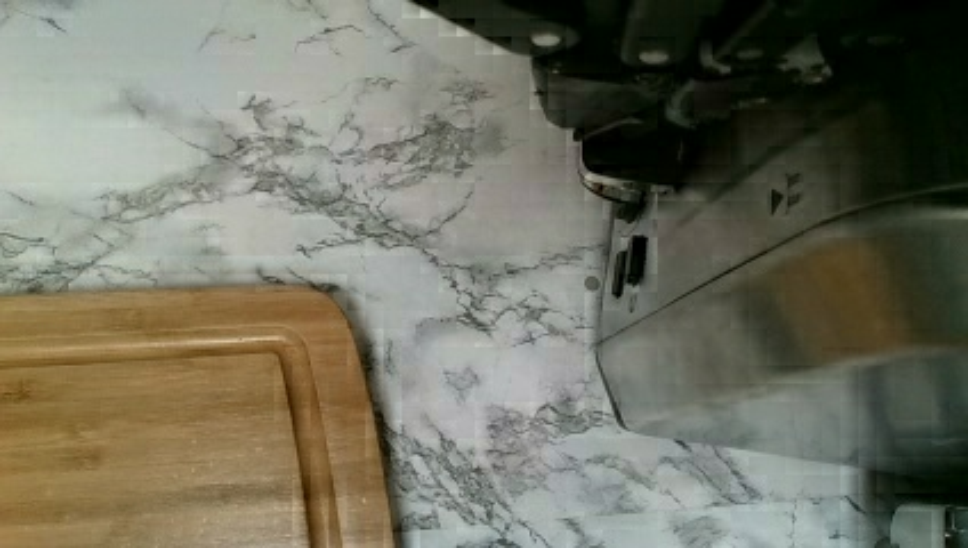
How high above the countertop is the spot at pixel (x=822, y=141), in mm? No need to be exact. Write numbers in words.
One hundred fifty-five millimetres

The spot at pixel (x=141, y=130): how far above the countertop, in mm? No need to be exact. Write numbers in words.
Zero millimetres

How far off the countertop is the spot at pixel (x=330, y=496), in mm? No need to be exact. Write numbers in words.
Eighteen millimetres

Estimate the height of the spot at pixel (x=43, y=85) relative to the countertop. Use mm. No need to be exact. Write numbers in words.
Zero millimetres

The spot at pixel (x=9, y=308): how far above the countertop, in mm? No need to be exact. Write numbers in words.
Nineteen millimetres

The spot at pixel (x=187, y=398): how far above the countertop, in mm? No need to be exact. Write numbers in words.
Nineteen millimetres

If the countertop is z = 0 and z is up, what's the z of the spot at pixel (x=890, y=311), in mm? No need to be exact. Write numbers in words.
One hundred fifty-six millimetres

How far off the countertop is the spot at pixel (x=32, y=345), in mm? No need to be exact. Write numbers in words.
Nineteen millimetres

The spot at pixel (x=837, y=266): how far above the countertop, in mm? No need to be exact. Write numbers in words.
One hundred fifty-two millimetres

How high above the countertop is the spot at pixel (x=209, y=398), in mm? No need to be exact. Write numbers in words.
Nineteen millimetres

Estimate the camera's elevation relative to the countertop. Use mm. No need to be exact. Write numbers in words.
Two hundred sixty-four millimetres

